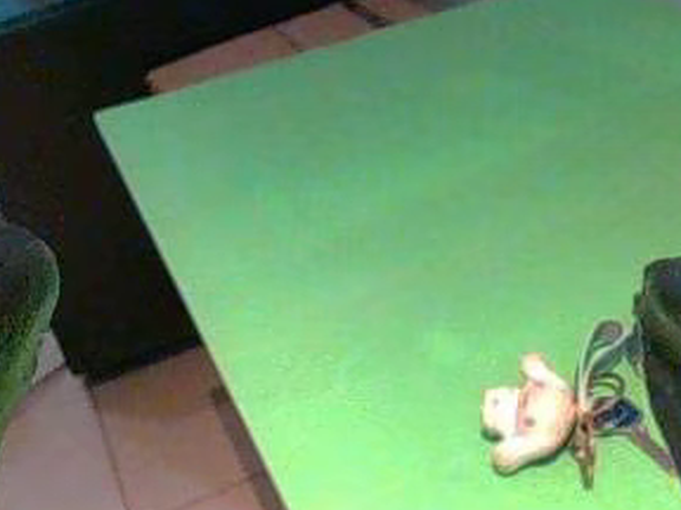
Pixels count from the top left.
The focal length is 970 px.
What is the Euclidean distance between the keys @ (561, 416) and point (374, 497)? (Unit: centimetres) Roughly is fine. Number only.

9

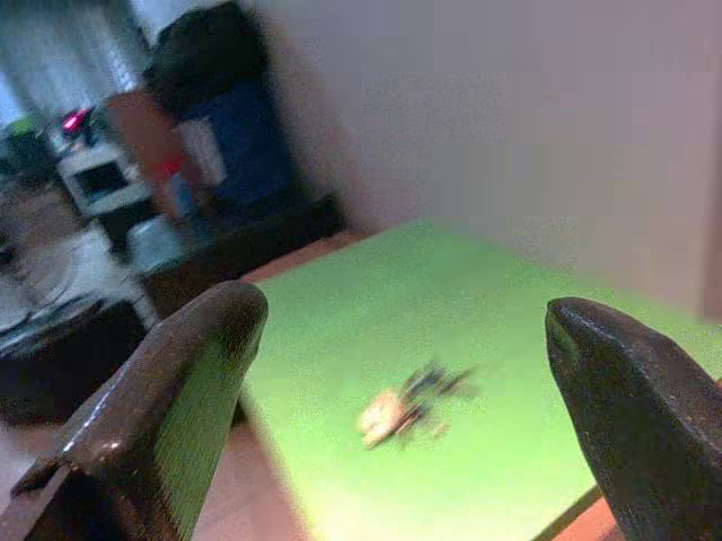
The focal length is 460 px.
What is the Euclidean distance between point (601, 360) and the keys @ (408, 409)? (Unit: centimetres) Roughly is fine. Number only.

42

